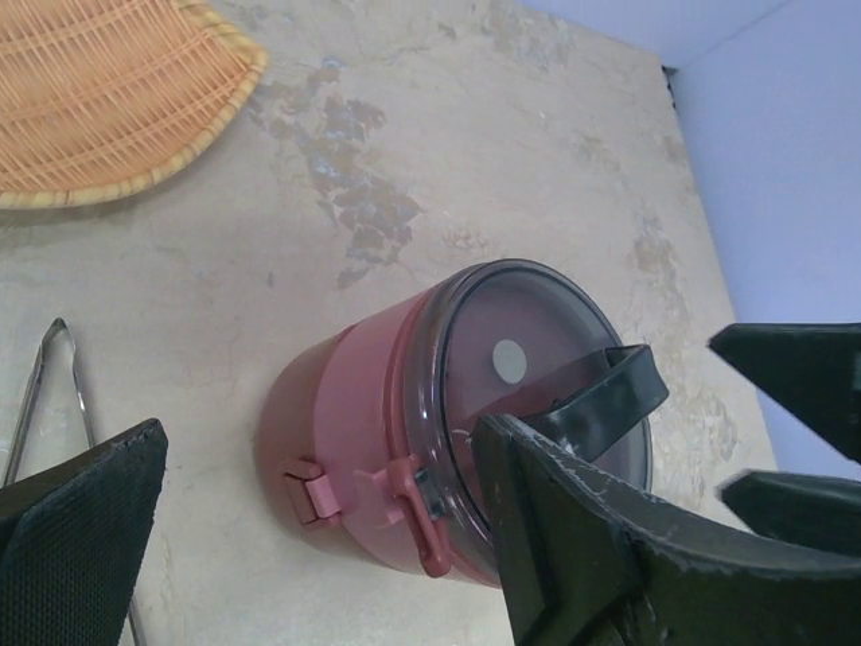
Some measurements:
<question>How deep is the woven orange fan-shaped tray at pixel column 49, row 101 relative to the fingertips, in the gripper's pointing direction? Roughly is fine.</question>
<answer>10 in.</answer>
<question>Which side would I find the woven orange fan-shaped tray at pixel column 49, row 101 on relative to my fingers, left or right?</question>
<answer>Left.</answer>
